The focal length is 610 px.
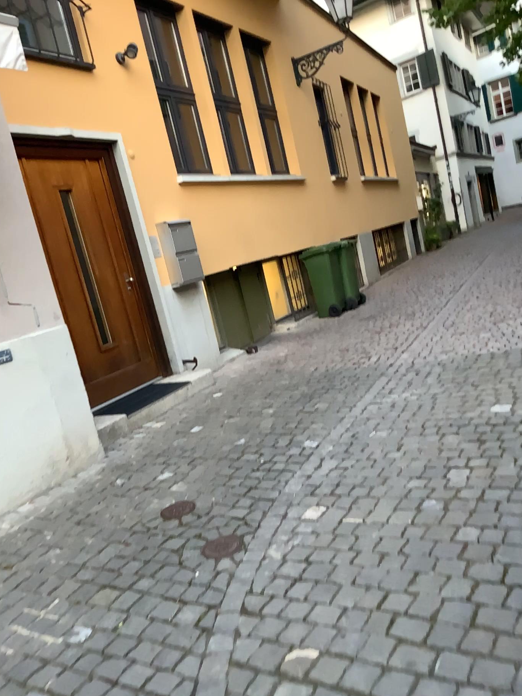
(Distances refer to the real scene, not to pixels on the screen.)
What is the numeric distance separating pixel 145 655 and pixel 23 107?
14.4 feet

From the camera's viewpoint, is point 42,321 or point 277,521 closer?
point 277,521

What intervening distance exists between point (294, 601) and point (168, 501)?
4.27 ft

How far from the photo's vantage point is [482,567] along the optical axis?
84.6 inches

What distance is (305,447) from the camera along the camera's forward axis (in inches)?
151

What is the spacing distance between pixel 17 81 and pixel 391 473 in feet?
13.9

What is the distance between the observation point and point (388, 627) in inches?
77.7

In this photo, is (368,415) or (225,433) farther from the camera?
(225,433)

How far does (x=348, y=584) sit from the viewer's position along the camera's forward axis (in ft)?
7.40

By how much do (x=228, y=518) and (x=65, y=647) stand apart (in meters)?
1.00

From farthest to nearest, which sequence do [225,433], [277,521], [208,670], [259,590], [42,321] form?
[225,433] → [42,321] → [277,521] → [259,590] → [208,670]

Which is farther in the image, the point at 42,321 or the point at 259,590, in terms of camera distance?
the point at 42,321

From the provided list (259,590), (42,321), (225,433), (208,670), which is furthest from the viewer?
(225,433)

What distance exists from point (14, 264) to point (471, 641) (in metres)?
3.32

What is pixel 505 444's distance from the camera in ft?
10.1

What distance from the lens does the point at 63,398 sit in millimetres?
4072

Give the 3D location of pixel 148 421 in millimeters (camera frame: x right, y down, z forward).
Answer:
(-924, 606, 4994)

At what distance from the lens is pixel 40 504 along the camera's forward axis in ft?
11.9

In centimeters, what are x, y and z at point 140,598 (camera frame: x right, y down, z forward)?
(-49, 102, 248)

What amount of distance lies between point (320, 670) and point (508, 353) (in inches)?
134

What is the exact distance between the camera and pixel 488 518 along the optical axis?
8.00 ft

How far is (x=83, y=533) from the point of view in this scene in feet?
10.4

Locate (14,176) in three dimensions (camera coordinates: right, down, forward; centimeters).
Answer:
(-161, -112, 395)
